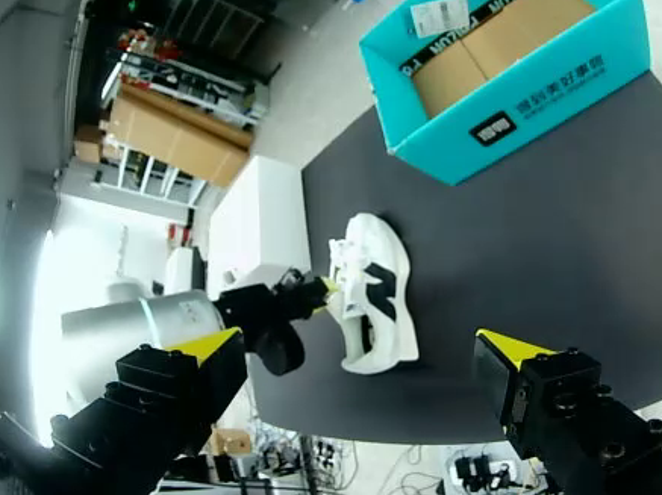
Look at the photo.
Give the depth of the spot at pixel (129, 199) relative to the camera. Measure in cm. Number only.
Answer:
463.0
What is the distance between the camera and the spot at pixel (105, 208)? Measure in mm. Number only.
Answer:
4221
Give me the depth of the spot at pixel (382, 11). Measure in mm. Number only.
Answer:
2017
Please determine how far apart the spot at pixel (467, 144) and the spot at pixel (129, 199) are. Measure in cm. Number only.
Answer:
560.7
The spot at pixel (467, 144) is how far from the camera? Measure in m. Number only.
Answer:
0.390
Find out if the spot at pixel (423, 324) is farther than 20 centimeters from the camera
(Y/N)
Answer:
Y
